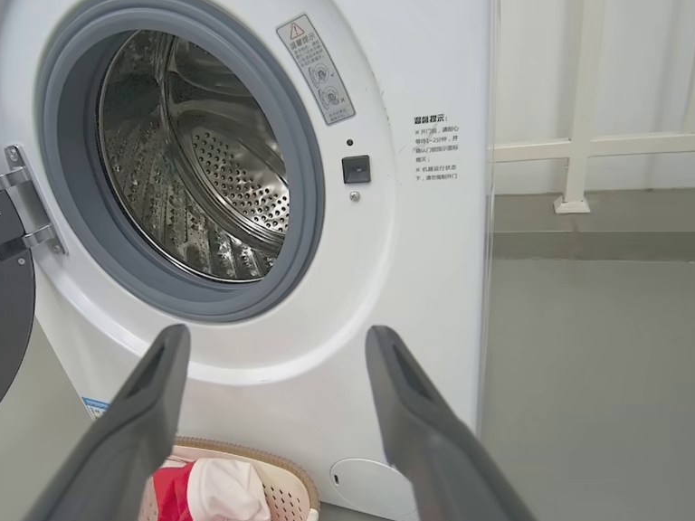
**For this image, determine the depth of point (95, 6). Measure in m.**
I'd say 0.345 meters.

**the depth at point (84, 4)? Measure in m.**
That's 0.348 meters.

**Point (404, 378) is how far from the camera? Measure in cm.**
Roughly 8.1 centimeters from the viewpoint.

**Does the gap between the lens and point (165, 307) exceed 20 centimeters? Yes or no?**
yes

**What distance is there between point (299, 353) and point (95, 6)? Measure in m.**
It's about 0.381 meters.

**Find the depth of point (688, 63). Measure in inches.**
About 37.6 inches.

